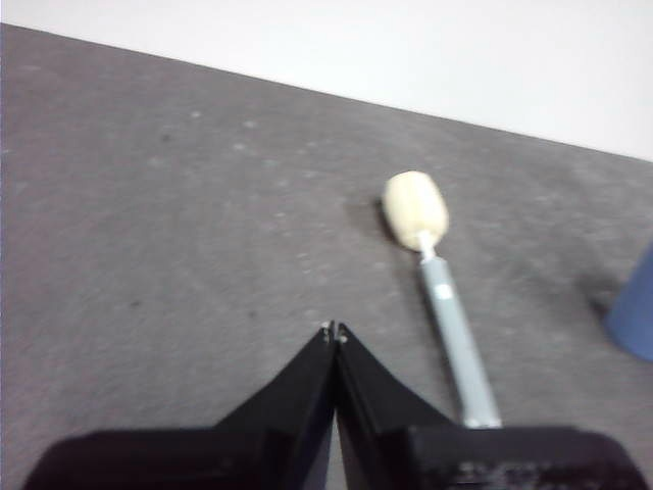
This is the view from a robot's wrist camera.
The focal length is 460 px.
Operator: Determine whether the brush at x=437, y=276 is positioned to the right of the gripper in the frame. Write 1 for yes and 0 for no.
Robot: 1
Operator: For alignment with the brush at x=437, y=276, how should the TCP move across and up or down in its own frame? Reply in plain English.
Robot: In the tool frame, pointing the fingers straight at the brush at x=437, y=276 calls for a shift of 84 millimetres to the right and 83 millimetres down.
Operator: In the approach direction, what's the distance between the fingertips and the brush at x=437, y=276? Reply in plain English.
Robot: Depth-wise, along the approach, the brush at x=437, y=276 lies in front of the fingers by 228 millimetres.
